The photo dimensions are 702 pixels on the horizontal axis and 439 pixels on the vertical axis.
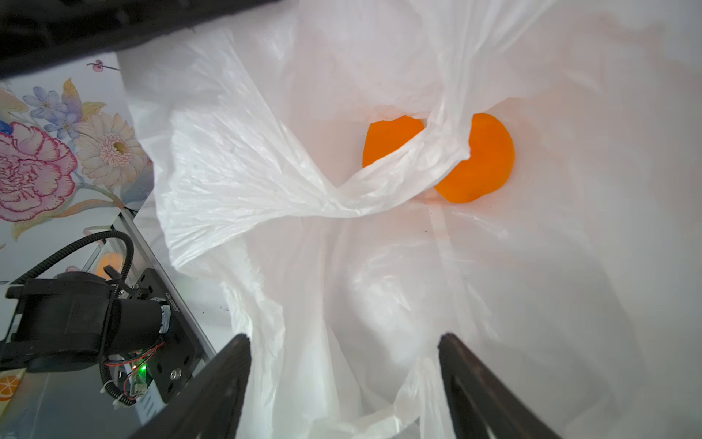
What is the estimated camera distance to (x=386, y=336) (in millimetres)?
223

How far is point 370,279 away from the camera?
0.246 meters

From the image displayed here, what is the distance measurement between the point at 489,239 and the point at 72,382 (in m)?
0.638

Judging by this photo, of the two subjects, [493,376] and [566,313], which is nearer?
[493,376]

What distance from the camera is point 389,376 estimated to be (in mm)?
211

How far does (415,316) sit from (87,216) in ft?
2.157

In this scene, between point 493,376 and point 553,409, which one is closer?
point 493,376

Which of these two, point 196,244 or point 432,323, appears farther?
point 432,323

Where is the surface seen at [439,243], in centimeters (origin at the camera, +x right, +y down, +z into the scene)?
(9.2, 3.1, 23.1)

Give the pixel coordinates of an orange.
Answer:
[478, 163]

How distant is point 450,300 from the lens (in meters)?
0.212

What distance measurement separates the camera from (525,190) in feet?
0.714

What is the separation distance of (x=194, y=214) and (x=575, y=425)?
0.261 meters

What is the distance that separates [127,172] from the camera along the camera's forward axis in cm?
52.7

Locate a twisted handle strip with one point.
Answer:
(342, 190)

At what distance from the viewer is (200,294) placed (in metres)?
0.350

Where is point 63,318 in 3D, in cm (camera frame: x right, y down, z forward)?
(-27.7, 10.4, 24.4)

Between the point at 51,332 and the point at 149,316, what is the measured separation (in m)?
0.099

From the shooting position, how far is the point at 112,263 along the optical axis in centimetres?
44.5
